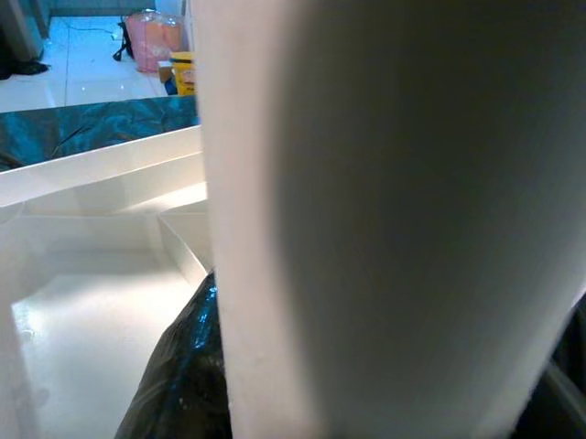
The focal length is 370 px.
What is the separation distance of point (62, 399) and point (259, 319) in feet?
0.59

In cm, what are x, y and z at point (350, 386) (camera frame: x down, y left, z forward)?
(2.8, -0.9, 6.0)

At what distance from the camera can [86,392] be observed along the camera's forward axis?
0.612 feet

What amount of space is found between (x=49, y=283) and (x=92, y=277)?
0.02 metres

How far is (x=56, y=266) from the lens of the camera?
246mm

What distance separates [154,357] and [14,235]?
25.3 centimetres

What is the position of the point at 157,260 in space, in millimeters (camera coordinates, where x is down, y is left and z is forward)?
(32, 100, 265)

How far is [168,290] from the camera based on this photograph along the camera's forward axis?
0.799 ft

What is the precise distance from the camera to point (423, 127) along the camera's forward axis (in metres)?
0.05

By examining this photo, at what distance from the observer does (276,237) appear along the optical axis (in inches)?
2.18

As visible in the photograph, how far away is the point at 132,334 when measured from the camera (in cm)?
21.6

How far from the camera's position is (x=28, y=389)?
0.602ft

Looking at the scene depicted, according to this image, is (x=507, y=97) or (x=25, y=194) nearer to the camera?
(x=507, y=97)

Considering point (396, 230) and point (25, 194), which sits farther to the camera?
point (25, 194)

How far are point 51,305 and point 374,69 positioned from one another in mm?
250

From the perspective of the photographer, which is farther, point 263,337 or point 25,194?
point 25,194

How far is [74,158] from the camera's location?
1.071ft
